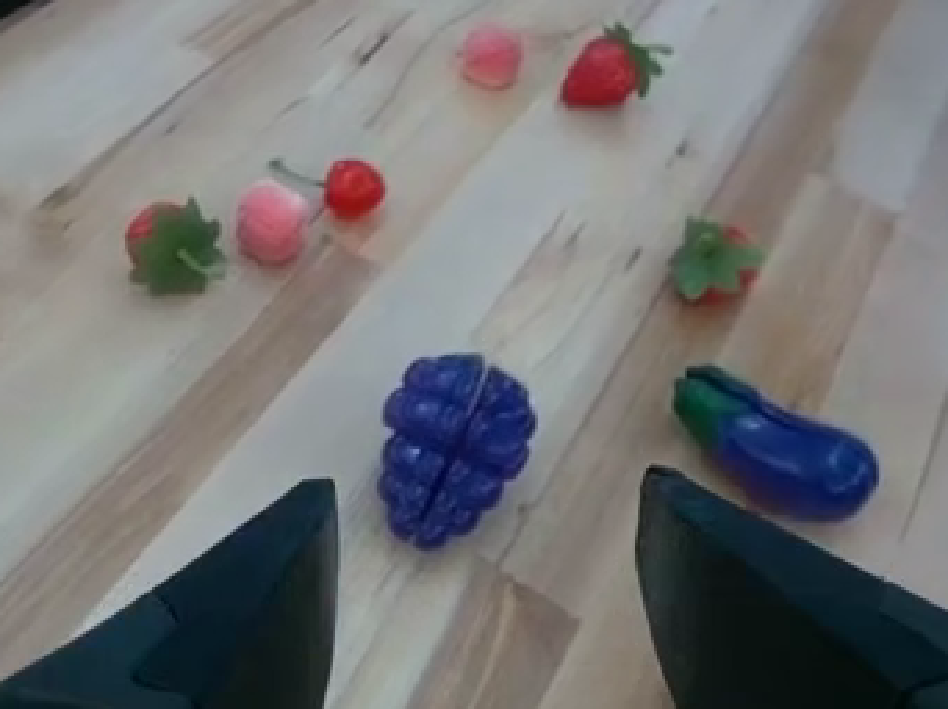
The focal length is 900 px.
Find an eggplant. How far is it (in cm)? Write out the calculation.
Pixel: (794, 461)
Edge pixels: (747, 491), (787, 412)
Size in the image = √((787 - 747)² + (491 - 412)²) = 89 px
True size ≈ 3.1 cm
Depth = focal length × true size / size in the image = 900 × 3.1 / 89 = 31.3 cm
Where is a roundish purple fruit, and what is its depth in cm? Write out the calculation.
Pixel: (461, 419)
Edge pixels: (391, 528), (498, 369)
Size in the image = √((498 - 391)² + (528 - 369)²) = 192 px
True size ≈ 6.2 cm
Depth = focal length × true size / size in the image = 900 × 6.2 / 192 = 29.1 cm
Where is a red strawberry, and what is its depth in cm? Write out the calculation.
Pixel: (616, 67)
Edge pixels: (577, 57), (647, 90)
Size in the image = √((647 - 577)² + (90 - 57)²) = 77 px
True size ≈ 3.7 cm
Depth = focal length × true size / size in the image = 900 × 3.7 / 77 = 43.2 cm
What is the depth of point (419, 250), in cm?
37.5
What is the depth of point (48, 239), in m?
0.35
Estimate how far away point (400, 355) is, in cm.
34.4
